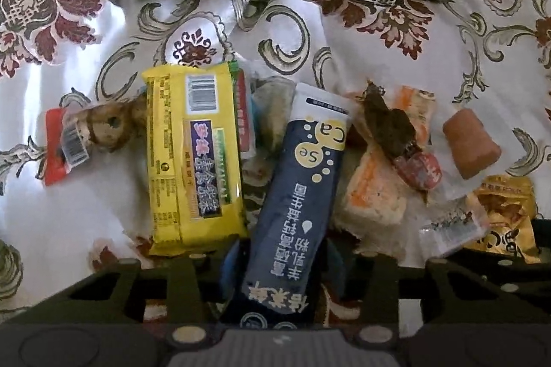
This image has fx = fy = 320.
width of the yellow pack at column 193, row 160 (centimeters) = 4.9
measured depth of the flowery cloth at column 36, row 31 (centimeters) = 18.7
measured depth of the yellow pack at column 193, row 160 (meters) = 0.162
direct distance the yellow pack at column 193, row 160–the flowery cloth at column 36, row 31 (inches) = 7.6
